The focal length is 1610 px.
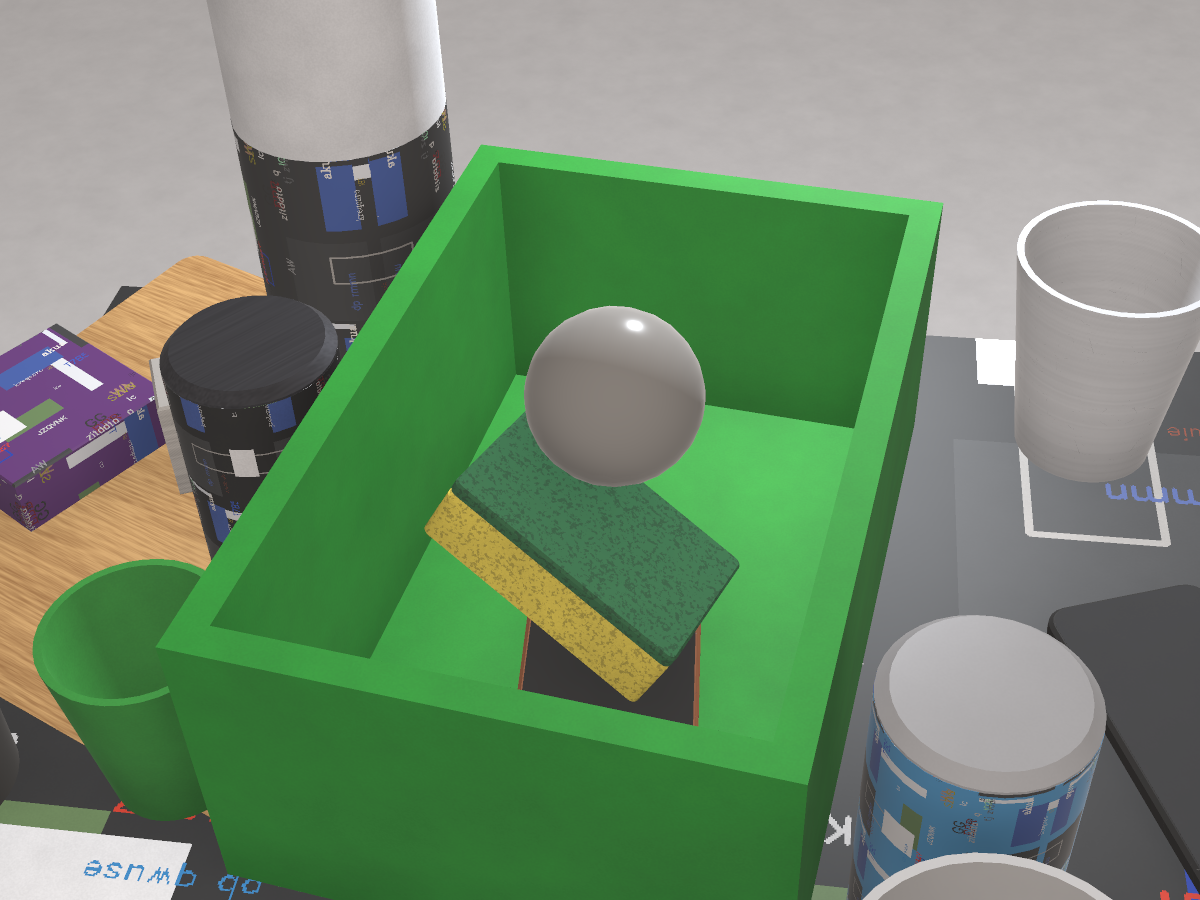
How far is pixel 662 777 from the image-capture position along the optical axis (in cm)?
46.0

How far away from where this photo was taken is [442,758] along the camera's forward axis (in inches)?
19.07

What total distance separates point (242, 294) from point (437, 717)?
0.414 metres

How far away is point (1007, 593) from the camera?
657 mm

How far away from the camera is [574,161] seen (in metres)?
0.690

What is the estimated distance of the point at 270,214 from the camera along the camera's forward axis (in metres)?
0.656

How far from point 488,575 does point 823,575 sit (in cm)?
14.3

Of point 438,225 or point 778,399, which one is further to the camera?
point 778,399

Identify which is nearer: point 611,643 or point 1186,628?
point 611,643

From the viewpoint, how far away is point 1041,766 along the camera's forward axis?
44.3 centimetres

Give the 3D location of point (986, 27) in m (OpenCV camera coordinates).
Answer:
(0.661, -0.723, 2.754)

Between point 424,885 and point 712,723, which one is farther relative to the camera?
point 712,723

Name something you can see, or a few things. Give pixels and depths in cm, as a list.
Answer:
- can (975, 748): 44.8 cm
- ball (614, 396): 56.2 cm

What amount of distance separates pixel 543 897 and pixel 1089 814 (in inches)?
7.95

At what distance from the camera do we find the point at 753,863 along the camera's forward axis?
1.558 ft

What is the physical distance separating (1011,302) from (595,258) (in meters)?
1.564

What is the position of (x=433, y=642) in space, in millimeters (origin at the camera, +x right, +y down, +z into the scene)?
(-66, 77, 643)

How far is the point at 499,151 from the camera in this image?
2.289 feet
